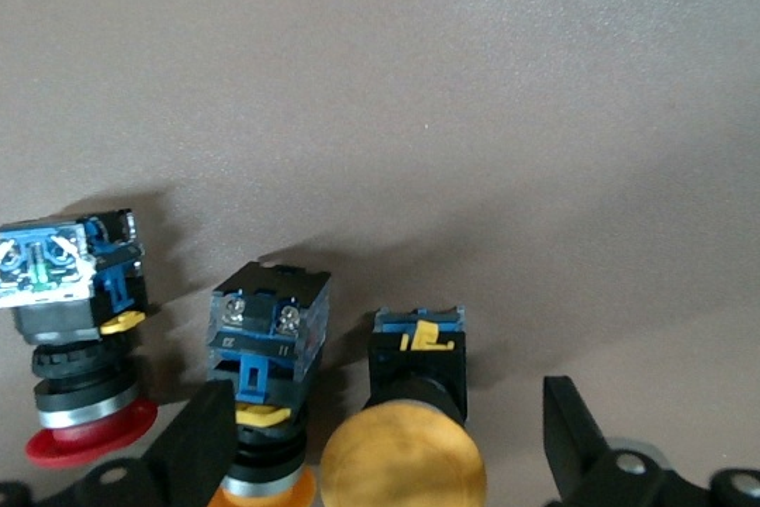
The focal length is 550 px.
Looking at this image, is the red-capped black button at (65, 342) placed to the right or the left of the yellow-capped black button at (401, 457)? Left.
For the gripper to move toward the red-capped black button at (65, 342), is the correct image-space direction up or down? Up.
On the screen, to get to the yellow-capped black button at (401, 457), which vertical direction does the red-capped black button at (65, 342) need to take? Down.
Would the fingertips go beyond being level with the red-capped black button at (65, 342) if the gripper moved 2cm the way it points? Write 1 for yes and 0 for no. 1
